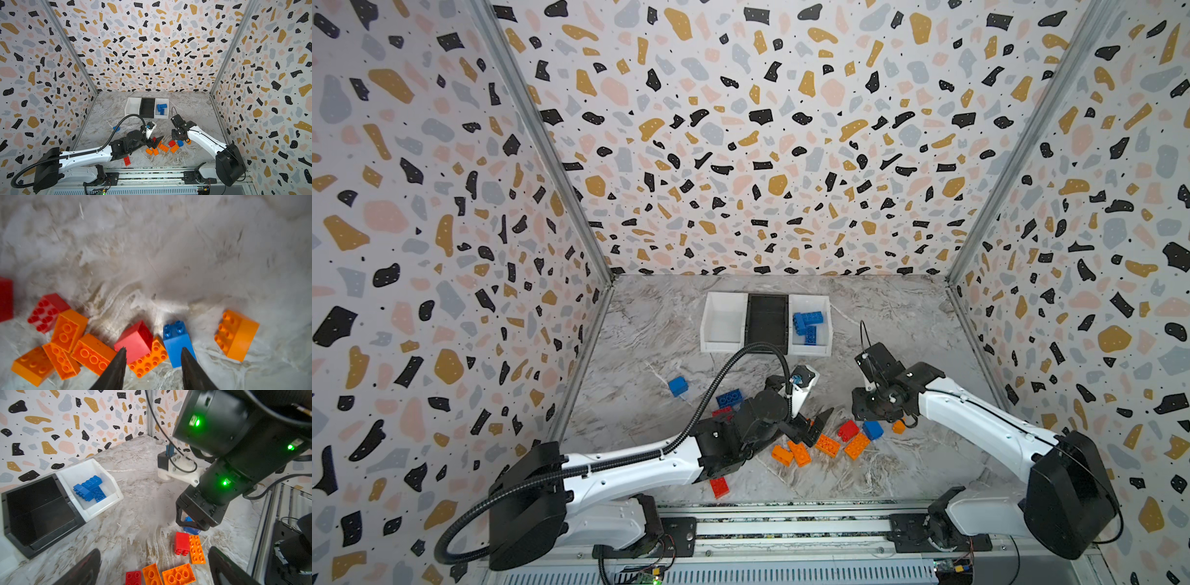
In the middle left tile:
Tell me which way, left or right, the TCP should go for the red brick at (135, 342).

left

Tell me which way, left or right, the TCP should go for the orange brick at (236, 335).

right

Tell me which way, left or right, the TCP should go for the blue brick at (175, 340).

right

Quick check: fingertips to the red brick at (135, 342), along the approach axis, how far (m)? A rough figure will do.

0.04 metres

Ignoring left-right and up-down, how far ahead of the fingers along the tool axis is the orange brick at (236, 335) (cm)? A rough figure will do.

3 centimetres

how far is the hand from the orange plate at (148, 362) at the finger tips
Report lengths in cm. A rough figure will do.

9 centimetres

